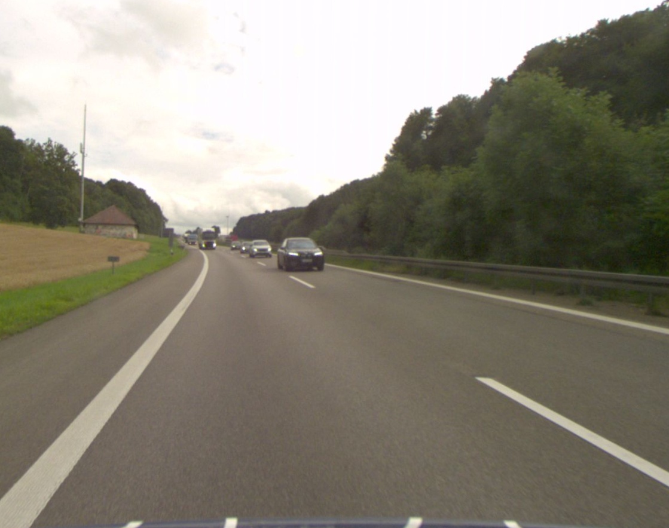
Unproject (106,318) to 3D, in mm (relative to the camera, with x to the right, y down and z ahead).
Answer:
(-5216, 1241, 11589)

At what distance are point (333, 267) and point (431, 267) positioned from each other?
10192 mm

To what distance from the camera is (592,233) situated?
51.3 ft

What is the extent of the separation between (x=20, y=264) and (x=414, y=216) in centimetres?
2517

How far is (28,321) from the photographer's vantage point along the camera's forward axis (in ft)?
33.3

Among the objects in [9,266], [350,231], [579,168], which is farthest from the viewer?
[350,231]

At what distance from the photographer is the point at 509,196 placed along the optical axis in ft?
58.3

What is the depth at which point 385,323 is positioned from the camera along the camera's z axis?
1091 cm

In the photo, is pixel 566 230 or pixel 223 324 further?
pixel 566 230

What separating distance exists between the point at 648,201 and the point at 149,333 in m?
12.9

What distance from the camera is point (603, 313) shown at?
1245 centimetres

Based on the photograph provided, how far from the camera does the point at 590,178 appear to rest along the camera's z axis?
15.8 m

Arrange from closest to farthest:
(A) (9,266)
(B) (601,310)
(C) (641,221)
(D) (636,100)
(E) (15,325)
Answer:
1. (E) (15,325)
2. (B) (601,310)
3. (C) (641,221)
4. (A) (9,266)
5. (D) (636,100)

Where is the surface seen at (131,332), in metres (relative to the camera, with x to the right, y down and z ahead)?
(-3.89, 1.30, 9.74)

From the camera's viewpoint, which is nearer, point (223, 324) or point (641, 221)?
point (223, 324)

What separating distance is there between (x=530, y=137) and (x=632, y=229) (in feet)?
21.9

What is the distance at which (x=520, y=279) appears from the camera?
15.3 metres

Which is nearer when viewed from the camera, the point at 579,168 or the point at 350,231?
the point at 579,168

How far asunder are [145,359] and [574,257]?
15.7 meters

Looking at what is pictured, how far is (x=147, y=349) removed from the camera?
826 cm

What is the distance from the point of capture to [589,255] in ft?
52.9

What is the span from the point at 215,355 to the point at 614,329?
22.2ft

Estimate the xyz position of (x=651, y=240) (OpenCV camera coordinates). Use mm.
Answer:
(7239, -593, 14608)
